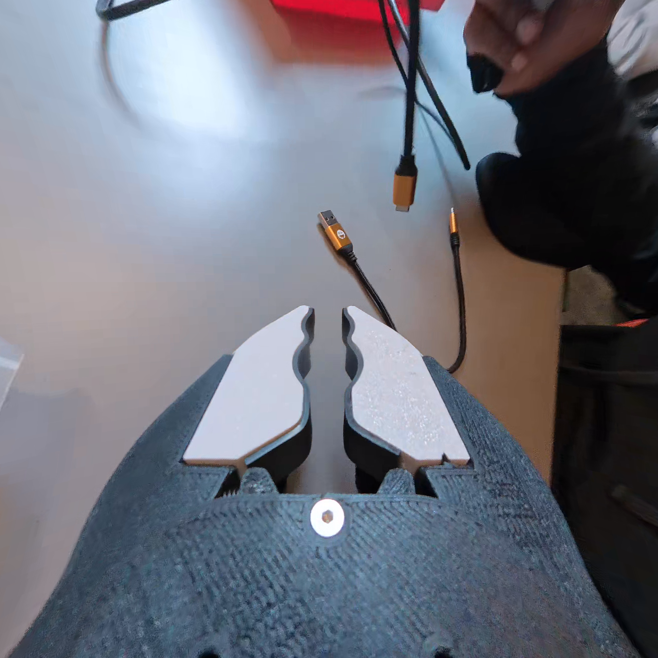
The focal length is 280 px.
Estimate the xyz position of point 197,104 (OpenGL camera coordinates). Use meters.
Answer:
(-0.089, 0.152, -0.187)

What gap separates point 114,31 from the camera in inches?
6.91

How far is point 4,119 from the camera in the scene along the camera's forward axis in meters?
0.139

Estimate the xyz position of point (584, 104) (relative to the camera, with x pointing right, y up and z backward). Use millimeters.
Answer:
(223, 195, -240)

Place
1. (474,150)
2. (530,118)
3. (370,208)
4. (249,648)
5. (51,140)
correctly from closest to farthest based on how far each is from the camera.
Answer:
(249,648)
(51,140)
(370,208)
(530,118)
(474,150)

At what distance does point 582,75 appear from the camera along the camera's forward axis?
0.744 feet

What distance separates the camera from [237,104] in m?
0.201

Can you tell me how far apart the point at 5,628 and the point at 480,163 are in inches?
17.92

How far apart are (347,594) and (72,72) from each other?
26.7cm

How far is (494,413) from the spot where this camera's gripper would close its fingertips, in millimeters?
178

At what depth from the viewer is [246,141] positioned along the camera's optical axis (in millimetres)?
196

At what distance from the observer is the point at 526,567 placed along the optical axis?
0.145 feet

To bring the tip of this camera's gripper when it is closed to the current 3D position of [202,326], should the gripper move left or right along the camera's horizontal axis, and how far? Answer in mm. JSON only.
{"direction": "left", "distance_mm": 70}

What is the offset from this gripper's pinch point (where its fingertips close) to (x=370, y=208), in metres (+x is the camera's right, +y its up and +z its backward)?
(0.035, 0.091, -0.085)

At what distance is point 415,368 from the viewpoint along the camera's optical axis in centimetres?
9.0

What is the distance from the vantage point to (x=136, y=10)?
175 millimetres

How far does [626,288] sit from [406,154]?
1.349 ft

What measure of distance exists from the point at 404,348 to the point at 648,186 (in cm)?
37.7

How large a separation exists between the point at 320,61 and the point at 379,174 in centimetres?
11.7

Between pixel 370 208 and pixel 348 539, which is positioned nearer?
pixel 348 539

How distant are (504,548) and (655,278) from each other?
1.489ft

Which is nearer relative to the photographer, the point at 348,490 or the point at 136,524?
the point at 136,524

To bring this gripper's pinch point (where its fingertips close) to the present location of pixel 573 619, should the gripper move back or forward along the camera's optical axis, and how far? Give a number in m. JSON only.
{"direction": "back", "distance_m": 0.104}

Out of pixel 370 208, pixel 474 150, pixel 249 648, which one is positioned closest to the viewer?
pixel 249 648

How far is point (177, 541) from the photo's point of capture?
0.047 m

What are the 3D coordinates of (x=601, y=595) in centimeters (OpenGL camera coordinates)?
(19.1, -18.7, -19.4)

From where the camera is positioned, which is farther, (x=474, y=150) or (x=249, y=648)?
(x=474, y=150)
